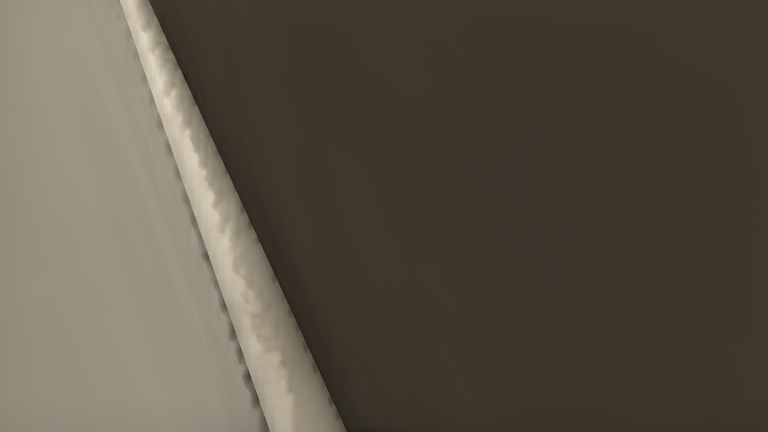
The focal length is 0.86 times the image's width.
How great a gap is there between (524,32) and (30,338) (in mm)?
129

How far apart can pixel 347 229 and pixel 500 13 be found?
28.4 centimetres

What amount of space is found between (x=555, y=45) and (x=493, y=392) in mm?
165

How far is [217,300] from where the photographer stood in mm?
716

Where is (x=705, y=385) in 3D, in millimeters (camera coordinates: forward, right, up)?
(138, 67, -35)

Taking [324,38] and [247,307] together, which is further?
[247,307]

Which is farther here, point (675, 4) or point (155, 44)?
point (155, 44)

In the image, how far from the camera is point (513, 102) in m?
0.172

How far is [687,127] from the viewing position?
0.384 feet

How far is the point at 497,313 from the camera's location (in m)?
0.235

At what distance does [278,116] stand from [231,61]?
20.8 centimetres

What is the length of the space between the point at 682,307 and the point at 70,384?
0.116 m

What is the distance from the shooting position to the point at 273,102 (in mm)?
543

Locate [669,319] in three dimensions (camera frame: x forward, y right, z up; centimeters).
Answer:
(14.1, 6.1, -2.2)

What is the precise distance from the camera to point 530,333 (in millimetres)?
213

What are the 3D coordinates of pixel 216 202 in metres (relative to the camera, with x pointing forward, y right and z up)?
(1.432, -0.361, 0.029)

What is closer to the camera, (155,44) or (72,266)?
(72,266)

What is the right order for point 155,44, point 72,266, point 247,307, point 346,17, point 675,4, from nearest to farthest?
1. point 72,266
2. point 675,4
3. point 346,17
4. point 247,307
5. point 155,44

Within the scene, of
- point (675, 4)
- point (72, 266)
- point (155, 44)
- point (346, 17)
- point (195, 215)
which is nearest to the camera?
point (72, 266)

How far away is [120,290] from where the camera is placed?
11.3 cm

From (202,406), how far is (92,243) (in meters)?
0.086

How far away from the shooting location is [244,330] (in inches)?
44.40

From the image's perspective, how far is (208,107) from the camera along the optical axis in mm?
1359
